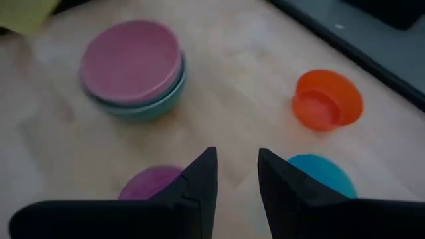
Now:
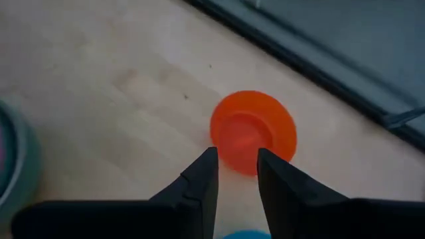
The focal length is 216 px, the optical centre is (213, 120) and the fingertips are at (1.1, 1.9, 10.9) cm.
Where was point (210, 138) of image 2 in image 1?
[290, 102]
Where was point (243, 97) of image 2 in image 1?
[317, 75]
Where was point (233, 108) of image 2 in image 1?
[309, 84]
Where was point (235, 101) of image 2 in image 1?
[311, 78]
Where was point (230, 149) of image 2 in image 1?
[304, 112]
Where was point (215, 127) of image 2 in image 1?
[295, 96]
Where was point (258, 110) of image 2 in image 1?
[329, 87]
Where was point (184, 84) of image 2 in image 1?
[274, 63]
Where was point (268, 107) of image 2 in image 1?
[336, 84]
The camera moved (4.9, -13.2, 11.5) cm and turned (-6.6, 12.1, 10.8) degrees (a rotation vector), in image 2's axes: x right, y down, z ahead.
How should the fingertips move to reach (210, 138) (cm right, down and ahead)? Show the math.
Match in image 1: (290, 102)
Lens distortion: small
Corrected for the turn = (290, 102) rotated by (6.6, -12.1, -10.8) degrees = (236, 69)
Parallax in y = 69 - 138 = -69 px
Pixels from centre = 69 - 120 = -51 px
Depth = (focal length · move down - pixels from centre · move ahead) / parallax = (216 · (-13.2) - (-51) · 11.5) / (-69) = (-2851.2 - (-586.5)) / (-69) = -2264.7 / (-69) = 32.8 cm
Right of the camera = (x - centre x) · depth / focal length = (210 - 213) · 32.8 / 216 = -0.5 cm
Down from the camera = (y - centre y) · depth / focal length = (138 - 120) · 32.8 / 216 = 2.7 cm
From the fingertips = (right, down, depth) - fingertips = (-0.5, 2.7, 32.8) - (1.1, 1.9, 10.9) = (-1.6, 0.8, 21.9) cm
Between the fingers? no
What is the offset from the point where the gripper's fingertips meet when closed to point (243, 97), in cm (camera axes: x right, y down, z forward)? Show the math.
Match in image 1: (317, 75)
Lens distortion: small
Corrected for the turn = (317, 75) rotated by (6.6, -12.1, -10.8) degrees = (256, 38)
Parallax in y = 38 - 97 = -59 px
Pixels from centre = 38 - 120 = -82 px
Depth = (focal length · move down - pixels from centre · move ahead) / parallax = (216 · (-13.2) - (-82) · 11.5) / (-59) = (-2851.2 - (-943)) / (-59) = -1908.2 / (-59) = 32.3 cm
Right of the camera = (x - centre x) · depth / focal length = (243 - 213) · 32.3 / 216 = 4.5 cm
Down from the camera = (y - centre y) · depth / focal length = (97 - 120) · 32.3 / 216 = -3.4 cm
From the fingertips = (right, down, depth) - fingertips = (4.5, -3.4, 32.3) - (1.1, 1.9, 10.9) = (3.4, -5.3, 21.4) cm
Between the fingers? no
